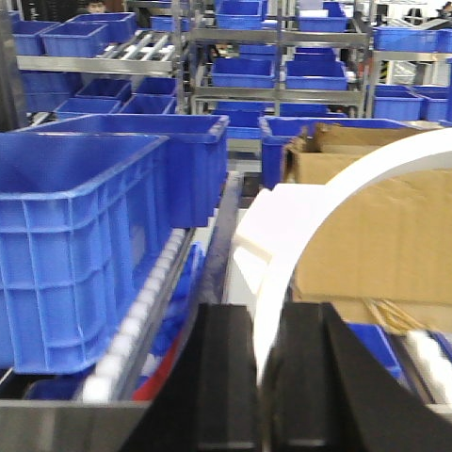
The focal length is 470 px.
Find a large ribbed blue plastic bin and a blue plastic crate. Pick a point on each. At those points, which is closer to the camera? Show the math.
Large ribbed blue plastic bin: at (62, 218), depth ≈ 36.2 cm
Blue plastic crate: at (69, 40), depth ≈ 220.6 cm
Depths: 36.2 < 220.6
Closer to the camera: large ribbed blue plastic bin
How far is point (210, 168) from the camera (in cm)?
77.1
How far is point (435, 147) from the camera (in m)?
0.107
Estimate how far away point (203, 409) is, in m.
0.075
